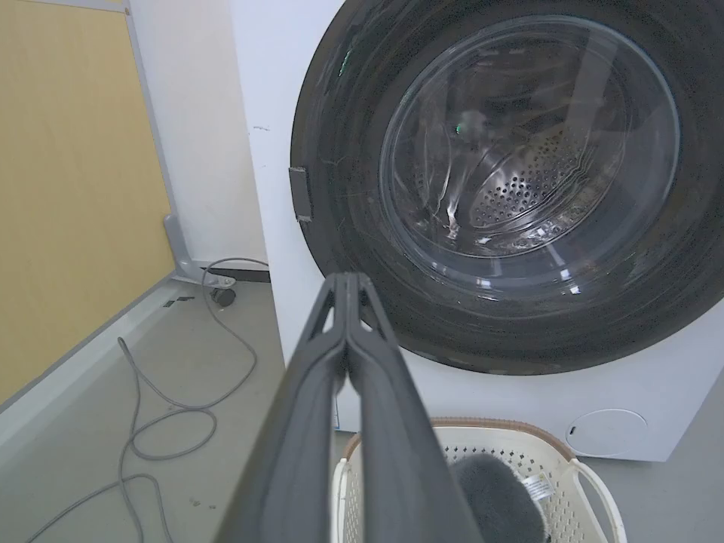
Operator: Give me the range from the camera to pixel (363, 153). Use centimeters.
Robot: Approximately 40.4 centimeters.
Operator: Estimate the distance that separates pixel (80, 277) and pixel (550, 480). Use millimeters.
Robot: Approximately 994 millimeters.
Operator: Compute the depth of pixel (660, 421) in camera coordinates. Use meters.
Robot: Approximately 0.540 meters.
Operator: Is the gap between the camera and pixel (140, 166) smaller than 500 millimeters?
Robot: Nope.
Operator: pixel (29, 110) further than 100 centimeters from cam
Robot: Nope.
